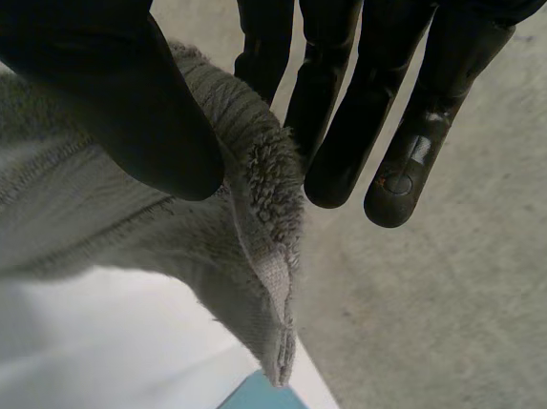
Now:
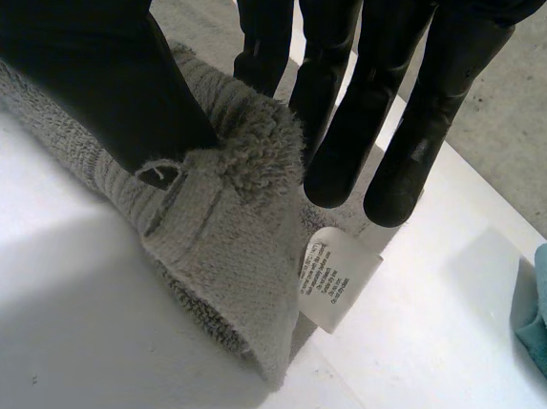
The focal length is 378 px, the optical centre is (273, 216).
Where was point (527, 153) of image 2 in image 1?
[302, 279]
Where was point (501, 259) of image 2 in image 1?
[224, 378]
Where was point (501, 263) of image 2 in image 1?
[221, 382]
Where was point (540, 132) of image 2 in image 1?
[312, 265]
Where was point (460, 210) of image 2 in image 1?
[209, 329]
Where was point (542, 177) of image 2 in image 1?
[309, 301]
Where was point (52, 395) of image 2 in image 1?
out of view
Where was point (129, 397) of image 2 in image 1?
out of view
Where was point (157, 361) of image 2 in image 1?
out of view
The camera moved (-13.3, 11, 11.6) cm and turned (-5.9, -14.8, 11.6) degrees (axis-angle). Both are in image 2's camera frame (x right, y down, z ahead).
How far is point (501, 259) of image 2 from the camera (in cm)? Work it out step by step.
Same point in image 1: (224, 378)
Lens distortion: small
With the camera's turn undone = (224, 378) rotated by (5.9, 14.8, -11.6) degrees = (351, 332)
Parallax in x = 351 − 501 = -150 px
Pixels from centre = 351 − 273 = 78 px
Depth = (focal length × move right − pixels from centre × move ahead) / parallax = (378 × (-13.3) − 78 × 11.6) / (-150) = (-5027.4 − 904.8) / (-150) = -5932.2 / (-150) = 39.5 cm
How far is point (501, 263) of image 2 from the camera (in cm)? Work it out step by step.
Same point in image 1: (221, 382)
Lens distortion: small
With the camera's turn undone = (221, 382) rotated by (5.9, 14.8, -11.6) degrees = (348, 336)
Parallax in x = 348 − 501 = -153 px
Pixels from centre = 348 − 273 = 75 px
Depth = (focal length × move right − pixels from centre × move ahead) / parallax = (378 × (-13.3) − 75 × 11.6) / (-153) = (-5027.4 − 870) / (-153) = -5897.4 / (-153) = 38.5 cm
